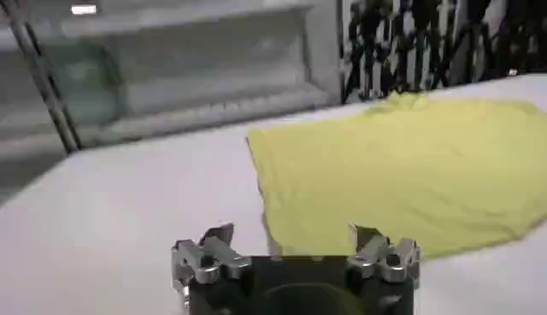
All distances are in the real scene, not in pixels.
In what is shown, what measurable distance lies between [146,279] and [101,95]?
1134 mm

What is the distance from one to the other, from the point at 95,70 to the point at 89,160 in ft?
2.466

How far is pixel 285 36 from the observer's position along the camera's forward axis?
1352mm

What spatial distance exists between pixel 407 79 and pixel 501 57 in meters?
0.448

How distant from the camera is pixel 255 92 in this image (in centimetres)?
130.9

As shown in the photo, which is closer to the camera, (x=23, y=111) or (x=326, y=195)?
(x=326, y=195)

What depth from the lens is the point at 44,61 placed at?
83.8 cm

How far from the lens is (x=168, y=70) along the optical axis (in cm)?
132.4

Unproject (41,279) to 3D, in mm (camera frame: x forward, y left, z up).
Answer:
(273, 227, -115)

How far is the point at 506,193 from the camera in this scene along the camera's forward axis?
0.988 feet

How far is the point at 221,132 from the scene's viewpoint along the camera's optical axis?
0.633m

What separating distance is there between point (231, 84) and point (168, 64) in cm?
30.0

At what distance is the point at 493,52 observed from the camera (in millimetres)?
1305

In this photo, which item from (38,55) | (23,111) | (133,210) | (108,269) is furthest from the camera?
(23,111)

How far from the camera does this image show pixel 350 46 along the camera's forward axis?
1.320m

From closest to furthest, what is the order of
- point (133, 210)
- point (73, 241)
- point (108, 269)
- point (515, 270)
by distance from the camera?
point (515, 270) → point (108, 269) → point (73, 241) → point (133, 210)

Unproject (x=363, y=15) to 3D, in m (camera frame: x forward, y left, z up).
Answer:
(1.164, -0.371, 0.602)

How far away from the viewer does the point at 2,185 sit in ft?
4.393

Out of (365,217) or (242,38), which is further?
(242,38)

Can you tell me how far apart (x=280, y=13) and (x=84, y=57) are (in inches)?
33.30

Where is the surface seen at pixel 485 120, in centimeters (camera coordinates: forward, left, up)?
(49.1, -37.0, 7.2)

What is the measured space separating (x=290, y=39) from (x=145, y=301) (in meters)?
1.340

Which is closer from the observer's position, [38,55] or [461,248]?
[461,248]
